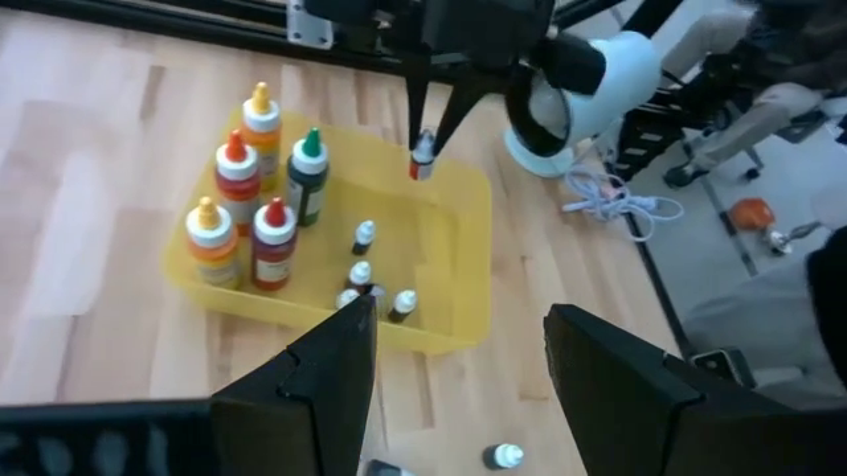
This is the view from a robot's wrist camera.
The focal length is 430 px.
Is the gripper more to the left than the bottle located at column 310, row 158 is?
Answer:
nope
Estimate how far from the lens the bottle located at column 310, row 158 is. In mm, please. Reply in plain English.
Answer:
Estimated at 343 millimeters.
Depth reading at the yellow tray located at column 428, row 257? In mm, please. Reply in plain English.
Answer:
The depth is 450 millimeters.
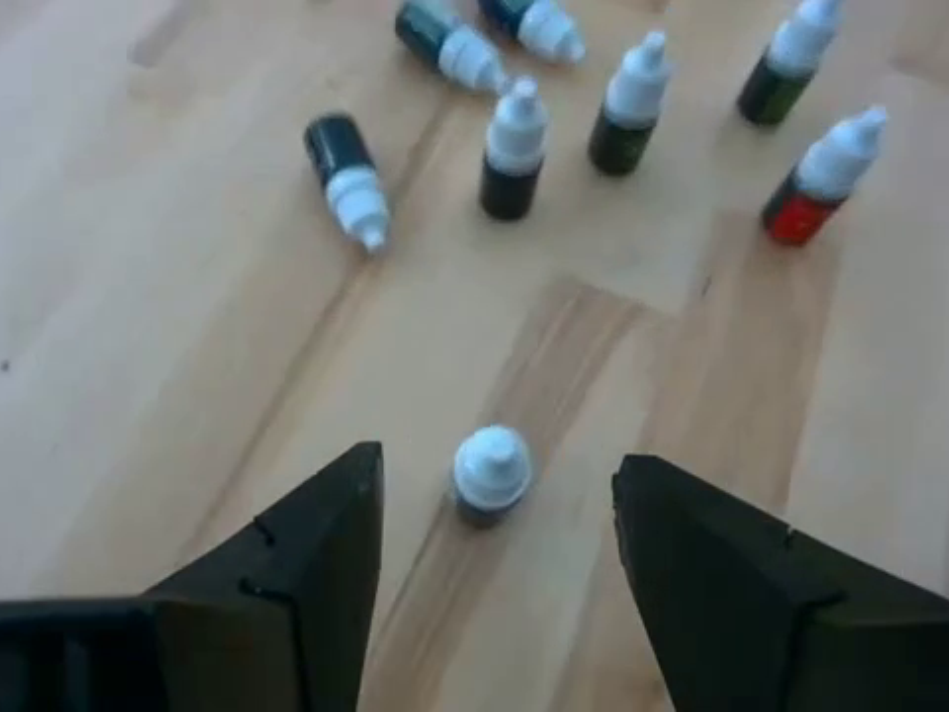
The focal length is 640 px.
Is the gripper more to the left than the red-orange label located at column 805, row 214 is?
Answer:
yep
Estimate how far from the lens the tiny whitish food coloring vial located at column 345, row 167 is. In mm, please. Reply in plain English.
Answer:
Estimated at 195 millimeters.
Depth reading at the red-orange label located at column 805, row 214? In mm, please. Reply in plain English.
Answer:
The depth is 196 millimeters.
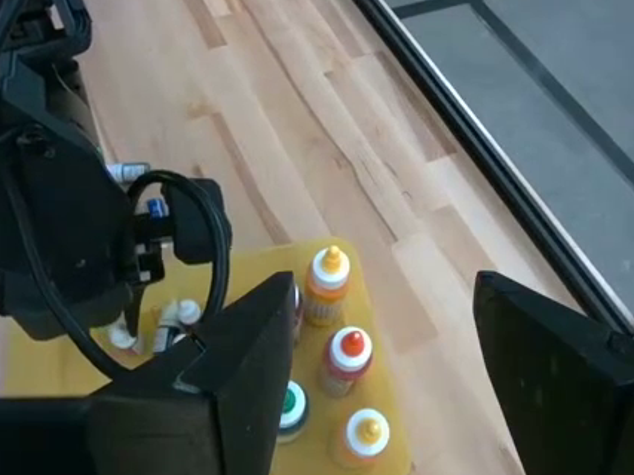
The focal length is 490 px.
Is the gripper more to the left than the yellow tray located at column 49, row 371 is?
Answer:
nope
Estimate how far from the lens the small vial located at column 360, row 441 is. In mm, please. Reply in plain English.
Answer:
Estimated at 294 millimeters.
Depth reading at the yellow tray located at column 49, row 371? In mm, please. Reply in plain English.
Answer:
The depth is 382 millimeters.
